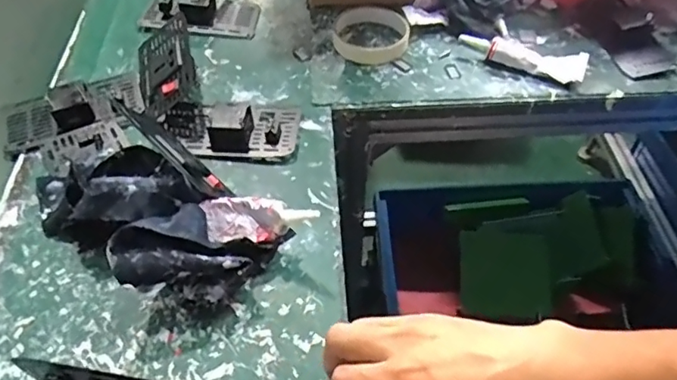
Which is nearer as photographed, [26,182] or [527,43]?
[26,182]

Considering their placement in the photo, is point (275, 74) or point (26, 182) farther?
point (275, 74)

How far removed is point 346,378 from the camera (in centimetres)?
32.1

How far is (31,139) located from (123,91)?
3.76 inches

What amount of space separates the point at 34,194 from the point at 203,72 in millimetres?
209

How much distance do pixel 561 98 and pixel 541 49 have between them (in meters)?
0.081

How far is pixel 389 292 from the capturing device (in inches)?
37.89

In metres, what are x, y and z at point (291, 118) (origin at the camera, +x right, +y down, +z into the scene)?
(-0.046, -0.069, 0.526)

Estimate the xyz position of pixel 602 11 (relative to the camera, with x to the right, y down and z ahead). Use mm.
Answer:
(301, -203, 620)

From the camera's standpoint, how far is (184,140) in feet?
1.672

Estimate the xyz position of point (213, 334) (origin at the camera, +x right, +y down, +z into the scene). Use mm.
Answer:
(-90, 104, 392)

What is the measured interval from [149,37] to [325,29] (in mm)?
198

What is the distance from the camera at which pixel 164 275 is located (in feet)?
1.202

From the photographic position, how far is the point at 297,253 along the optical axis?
43.9 centimetres

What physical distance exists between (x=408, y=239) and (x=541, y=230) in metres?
0.264

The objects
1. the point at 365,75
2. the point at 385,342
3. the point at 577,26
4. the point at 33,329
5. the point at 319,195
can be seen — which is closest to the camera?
the point at 385,342

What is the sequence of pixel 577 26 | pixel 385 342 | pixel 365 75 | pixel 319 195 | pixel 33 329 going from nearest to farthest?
pixel 385 342 < pixel 33 329 < pixel 319 195 < pixel 365 75 < pixel 577 26

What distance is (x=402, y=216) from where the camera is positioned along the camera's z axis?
1.059 metres

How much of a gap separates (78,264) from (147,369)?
110 millimetres

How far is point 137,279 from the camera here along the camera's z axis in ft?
1.191

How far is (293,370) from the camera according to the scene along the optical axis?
1.237 feet

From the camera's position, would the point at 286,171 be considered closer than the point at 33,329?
No

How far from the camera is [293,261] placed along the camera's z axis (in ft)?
1.424
